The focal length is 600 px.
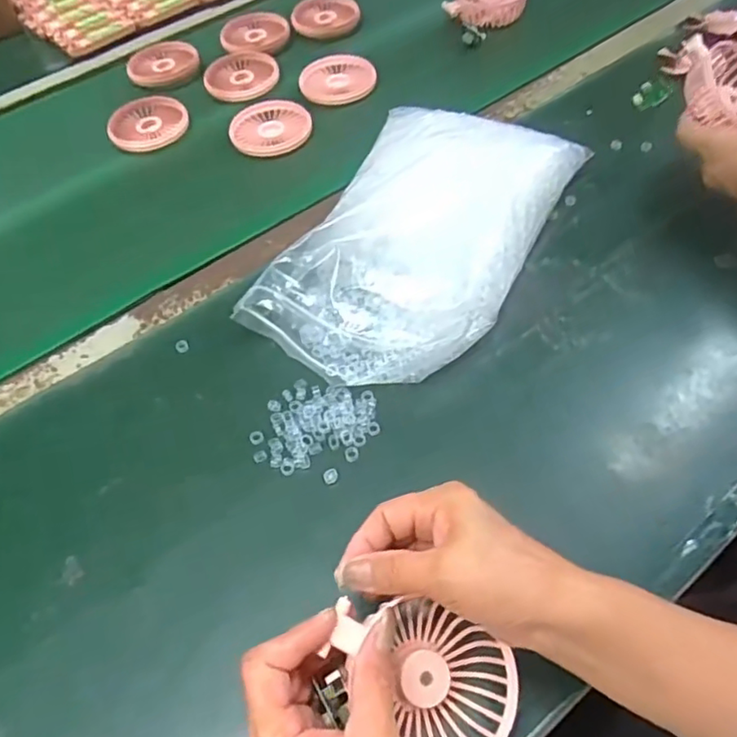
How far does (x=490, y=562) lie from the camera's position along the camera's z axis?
285 millimetres

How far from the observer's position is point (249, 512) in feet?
1.338

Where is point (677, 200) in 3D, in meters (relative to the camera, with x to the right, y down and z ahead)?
(0.293, -0.159, 0.567)

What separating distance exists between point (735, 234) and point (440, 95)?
0.376 m

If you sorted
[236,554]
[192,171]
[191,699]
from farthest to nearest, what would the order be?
[192,171] > [236,554] > [191,699]

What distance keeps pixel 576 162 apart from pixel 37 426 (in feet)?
1.662

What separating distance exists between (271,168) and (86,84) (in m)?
0.295

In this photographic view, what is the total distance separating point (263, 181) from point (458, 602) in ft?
1.667

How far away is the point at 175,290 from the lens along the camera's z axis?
53.0 centimetres

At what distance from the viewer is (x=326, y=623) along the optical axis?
0.975 feet

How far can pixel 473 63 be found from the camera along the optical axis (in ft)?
2.491

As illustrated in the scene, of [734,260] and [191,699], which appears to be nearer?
[191,699]

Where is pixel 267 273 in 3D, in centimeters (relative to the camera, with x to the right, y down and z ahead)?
(-7.6, -7.2, 45.4)

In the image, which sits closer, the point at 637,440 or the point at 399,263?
the point at 637,440

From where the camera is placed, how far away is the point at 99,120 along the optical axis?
0.707 meters

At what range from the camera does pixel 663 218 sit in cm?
55.6

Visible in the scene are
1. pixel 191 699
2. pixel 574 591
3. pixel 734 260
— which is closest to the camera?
pixel 574 591

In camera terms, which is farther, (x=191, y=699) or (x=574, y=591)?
(x=191, y=699)

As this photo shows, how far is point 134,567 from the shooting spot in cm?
39.2

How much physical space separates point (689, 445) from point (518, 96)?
1.454 feet

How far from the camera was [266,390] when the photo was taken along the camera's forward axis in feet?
1.494

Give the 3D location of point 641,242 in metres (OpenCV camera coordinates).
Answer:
(0.243, -0.112, 0.534)

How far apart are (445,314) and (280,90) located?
0.432 metres
